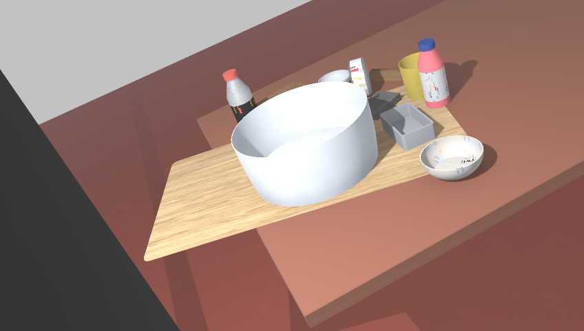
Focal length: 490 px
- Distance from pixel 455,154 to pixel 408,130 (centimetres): 13.3 centimetres
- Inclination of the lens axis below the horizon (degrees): 30°
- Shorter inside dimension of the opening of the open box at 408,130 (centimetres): 5.7 centimetres
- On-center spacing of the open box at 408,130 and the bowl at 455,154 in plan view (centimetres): 15.8 centimetres
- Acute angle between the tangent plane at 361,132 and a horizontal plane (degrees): 89°
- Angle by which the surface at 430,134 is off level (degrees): 90°
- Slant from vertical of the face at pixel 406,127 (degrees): 90°
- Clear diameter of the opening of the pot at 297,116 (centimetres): 25.4 centimetres
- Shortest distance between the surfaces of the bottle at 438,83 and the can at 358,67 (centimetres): 13.0 centimetres
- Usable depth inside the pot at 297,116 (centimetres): 10.1 centimetres
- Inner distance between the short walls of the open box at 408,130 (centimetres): 10.2 centimetres
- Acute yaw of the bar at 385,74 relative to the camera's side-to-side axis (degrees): 36°
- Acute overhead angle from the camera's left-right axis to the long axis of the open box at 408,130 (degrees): 77°
